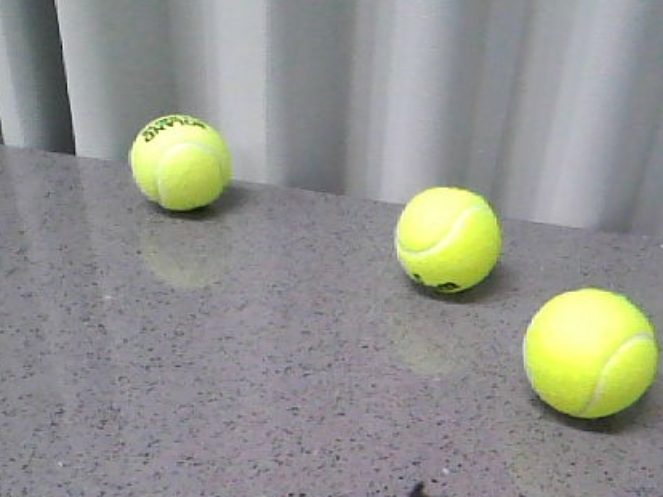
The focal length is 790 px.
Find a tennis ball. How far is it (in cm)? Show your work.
Position in the image: (588, 343)
Edge pixels: (524, 353), (657, 353)
Size in pixels = 657 − 524 = 133 px
Actual size ≈ 6.5 cm
Distance = focal length × actual size / size in pixels = 790 × 6.5 / 133 = 38.6 cm
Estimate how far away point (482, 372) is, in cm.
44.5
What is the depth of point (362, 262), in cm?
54.0
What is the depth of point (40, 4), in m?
0.612
